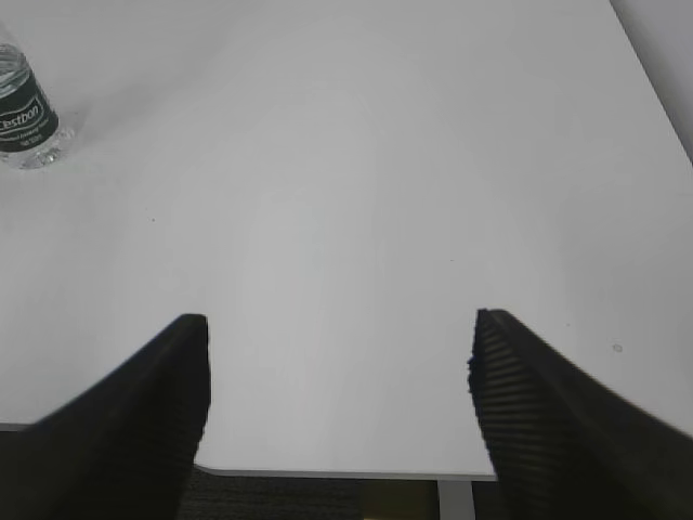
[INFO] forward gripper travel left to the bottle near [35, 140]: 348mm
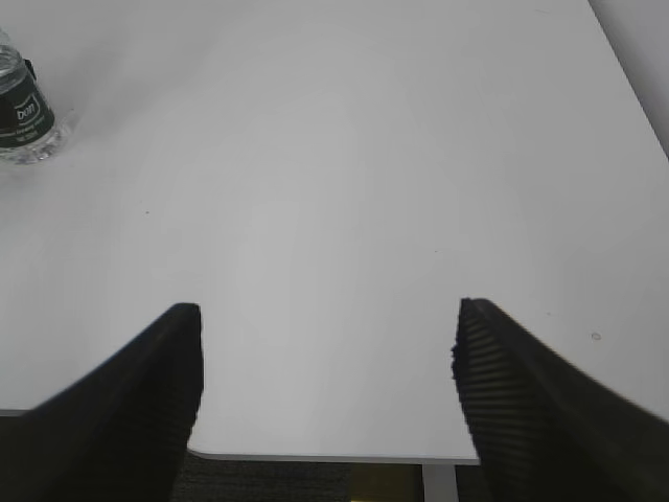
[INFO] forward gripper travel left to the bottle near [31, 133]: 346mm
